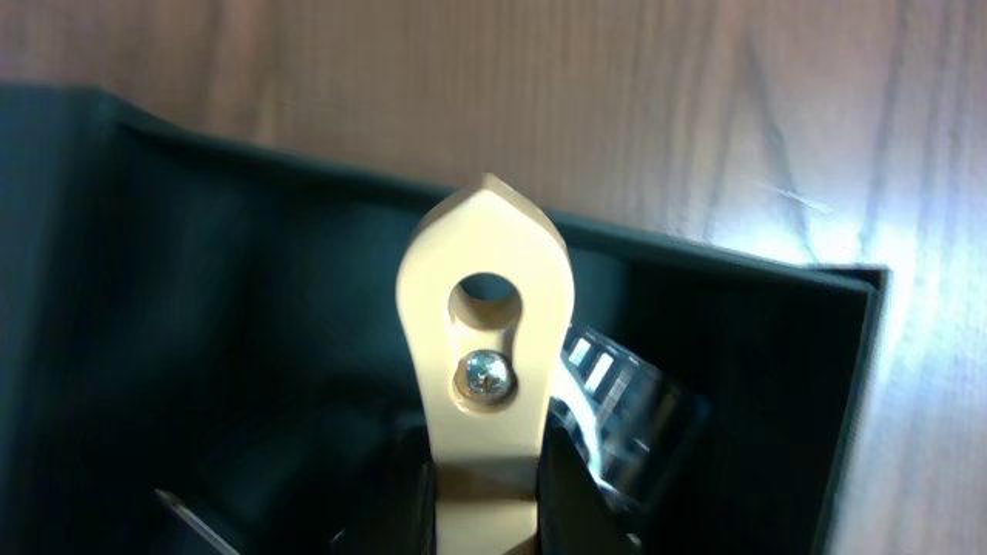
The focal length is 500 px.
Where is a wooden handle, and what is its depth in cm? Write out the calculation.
Position in the image: (485, 233)
Opposite edges: (414, 365), (555, 365)
Size in the image = 555 − 414 = 141 px
Actual size ≈ 2.2 cm
Distance from the camera = focal length × actual size / size in the image = 500 × 2.2 / 141 = 7.8 cm
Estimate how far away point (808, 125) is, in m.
0.199
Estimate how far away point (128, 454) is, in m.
0.138
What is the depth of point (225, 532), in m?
0.168
